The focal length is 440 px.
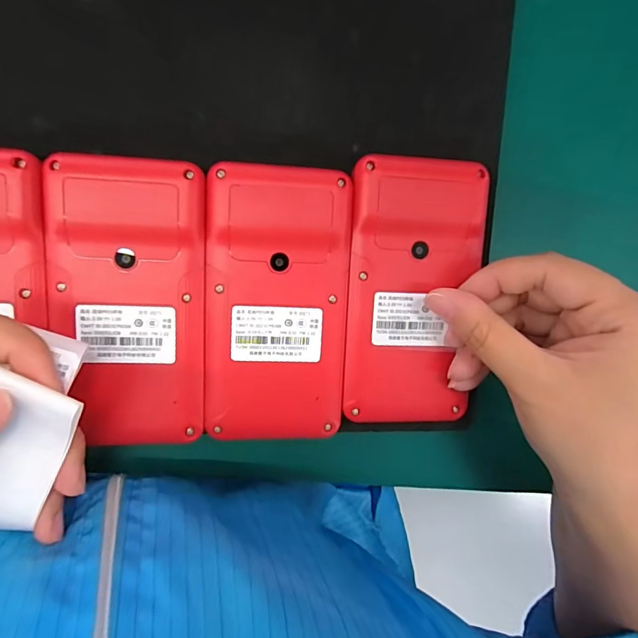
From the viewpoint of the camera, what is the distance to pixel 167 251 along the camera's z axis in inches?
7.18

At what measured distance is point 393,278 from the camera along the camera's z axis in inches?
7.87

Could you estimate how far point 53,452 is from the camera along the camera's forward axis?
154mm

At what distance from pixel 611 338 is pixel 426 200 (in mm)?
89

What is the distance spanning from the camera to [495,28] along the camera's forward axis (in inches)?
8.01

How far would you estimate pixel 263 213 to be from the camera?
0.184m

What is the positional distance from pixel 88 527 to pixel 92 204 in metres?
0.125

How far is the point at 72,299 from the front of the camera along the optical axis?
182mm

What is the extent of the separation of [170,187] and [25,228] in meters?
0.059

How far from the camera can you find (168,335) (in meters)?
0.188

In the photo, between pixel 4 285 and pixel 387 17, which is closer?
pixel 4 285

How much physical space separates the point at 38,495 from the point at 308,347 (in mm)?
115

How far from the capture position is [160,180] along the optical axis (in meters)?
0.176

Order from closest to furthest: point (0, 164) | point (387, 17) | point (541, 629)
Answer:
point (0, 164) < point (387, 17) < point (541, 629)

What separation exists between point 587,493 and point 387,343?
98 millimetres

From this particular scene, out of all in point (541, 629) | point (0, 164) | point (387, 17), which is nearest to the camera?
point (0, 164)

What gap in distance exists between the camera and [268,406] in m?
0.202

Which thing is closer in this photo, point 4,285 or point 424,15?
point 4,285

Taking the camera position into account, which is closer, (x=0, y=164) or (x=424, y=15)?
(x=0, y=164)

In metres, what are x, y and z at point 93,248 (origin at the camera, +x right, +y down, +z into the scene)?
(-0.091, -0.028, 0.178)

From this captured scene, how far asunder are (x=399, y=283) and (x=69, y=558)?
0.544ft

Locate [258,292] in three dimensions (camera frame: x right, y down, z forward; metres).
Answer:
(-0.026, -0.011, 0.191)

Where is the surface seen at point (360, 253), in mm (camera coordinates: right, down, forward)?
(18, -29, 197)
